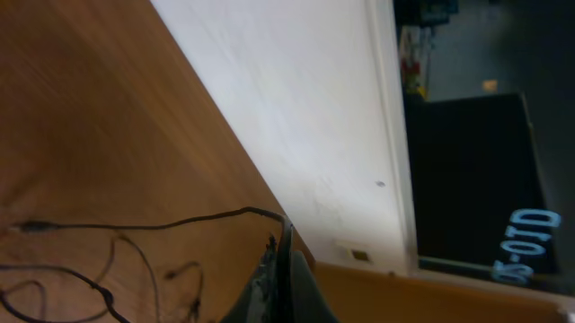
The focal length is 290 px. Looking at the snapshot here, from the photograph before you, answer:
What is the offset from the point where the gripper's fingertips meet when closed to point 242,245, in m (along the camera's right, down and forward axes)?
(-0.119, 0.185, 0.668)

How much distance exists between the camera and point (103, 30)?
442 mm

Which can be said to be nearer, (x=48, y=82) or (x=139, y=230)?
(x=48, y=82)

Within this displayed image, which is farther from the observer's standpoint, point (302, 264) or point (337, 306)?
point (337, 306)

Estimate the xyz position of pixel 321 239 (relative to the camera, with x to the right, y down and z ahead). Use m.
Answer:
(0.117, 0.271, 1.026)

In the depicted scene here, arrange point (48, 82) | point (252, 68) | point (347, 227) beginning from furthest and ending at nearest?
1. point (347, 227)
2. point (252, 68)
3. point (48, 82)

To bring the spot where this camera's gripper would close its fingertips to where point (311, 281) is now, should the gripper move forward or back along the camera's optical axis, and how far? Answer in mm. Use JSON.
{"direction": "back", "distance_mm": 23}

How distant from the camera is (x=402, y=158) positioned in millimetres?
627

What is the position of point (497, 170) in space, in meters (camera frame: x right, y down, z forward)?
(0.467, 0.018, 0.644)

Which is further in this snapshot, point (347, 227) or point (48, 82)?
point (347, 227)

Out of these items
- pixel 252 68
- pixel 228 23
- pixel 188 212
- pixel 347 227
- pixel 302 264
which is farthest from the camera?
pixel 347 227

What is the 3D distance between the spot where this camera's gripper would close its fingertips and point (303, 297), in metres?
0.031

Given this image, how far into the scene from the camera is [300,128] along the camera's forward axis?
2.092ft

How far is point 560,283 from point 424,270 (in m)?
0.358

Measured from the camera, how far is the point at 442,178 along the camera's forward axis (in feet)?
2.339

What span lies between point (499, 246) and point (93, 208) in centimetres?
97.6

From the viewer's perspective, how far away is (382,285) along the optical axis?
3.484ft

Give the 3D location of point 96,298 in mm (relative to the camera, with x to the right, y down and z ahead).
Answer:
(-291, 207, 439)

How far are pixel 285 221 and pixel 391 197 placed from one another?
38.2 centimetres

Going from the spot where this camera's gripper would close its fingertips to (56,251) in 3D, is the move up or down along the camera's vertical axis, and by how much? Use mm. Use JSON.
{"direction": "down", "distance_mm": 88}

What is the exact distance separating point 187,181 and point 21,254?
0.911 feet

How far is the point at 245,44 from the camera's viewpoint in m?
0.516

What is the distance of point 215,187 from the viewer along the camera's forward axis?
668mm

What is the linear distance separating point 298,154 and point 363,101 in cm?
22.7

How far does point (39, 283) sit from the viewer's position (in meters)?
0.376

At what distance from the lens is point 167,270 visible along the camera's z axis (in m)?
0.553

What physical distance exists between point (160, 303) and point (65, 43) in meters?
0.456
